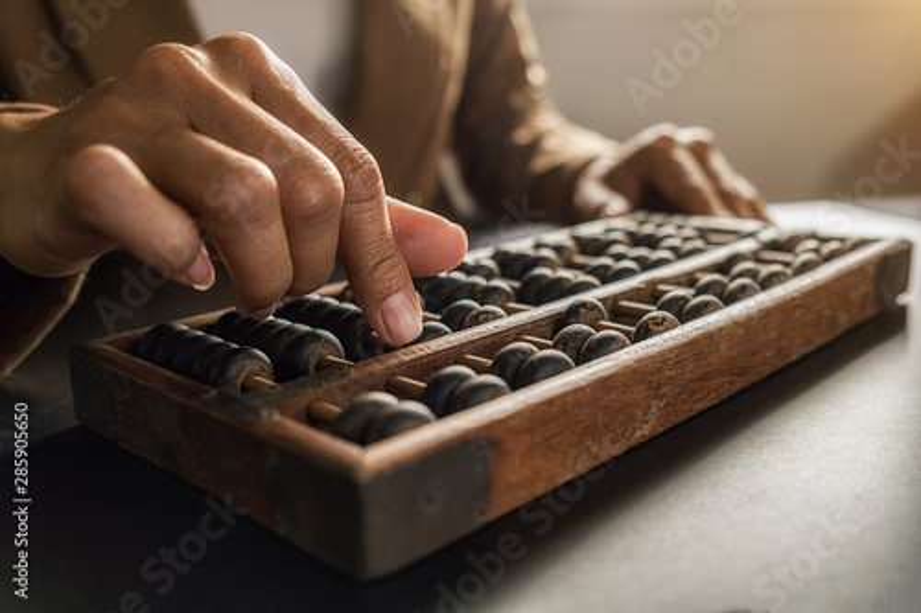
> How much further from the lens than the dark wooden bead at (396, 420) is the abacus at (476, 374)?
5.9 centimetres
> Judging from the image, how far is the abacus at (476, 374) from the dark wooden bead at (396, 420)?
6.4 centimetres
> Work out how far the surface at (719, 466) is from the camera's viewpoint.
40.4 centimetres
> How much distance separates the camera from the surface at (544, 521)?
37.4 centimetres
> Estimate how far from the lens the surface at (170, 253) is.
38.2 centimetres
